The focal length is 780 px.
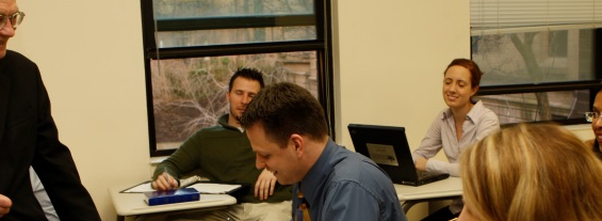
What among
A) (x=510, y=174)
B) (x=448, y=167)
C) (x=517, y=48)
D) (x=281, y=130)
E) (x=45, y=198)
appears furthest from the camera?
(x=517, y=48)

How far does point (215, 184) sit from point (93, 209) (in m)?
1.56

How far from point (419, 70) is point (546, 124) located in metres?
3.30

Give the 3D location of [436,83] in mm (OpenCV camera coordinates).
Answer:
(819, -161, 4705)

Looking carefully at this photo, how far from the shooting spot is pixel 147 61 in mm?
4348

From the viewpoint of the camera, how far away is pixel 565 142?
51.0 inches

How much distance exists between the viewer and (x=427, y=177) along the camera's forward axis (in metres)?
4.04

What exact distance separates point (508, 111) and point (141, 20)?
2.46m

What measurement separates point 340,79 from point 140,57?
114cm

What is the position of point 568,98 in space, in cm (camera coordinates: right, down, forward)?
(181, -8, 524)

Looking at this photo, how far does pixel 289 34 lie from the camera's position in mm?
4638

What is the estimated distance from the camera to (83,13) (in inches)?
160

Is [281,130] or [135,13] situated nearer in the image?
[281,130]

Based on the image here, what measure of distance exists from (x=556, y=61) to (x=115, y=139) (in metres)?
2.89

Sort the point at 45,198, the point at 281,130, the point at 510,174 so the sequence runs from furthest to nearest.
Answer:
the point at 45,198
the point at 281,130
the point at 510,174

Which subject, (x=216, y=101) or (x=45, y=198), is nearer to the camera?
(x=45, y=198)

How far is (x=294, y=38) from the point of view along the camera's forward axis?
465cm

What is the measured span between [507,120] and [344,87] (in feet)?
4.15

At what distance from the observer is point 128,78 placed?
418 cm

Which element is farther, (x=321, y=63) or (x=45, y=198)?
(x=321, y=63)

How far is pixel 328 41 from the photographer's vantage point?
15.2 feet

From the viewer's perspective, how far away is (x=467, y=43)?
186 inches

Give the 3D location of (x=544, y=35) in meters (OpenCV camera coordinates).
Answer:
(1.59, -0.49, 5.08)
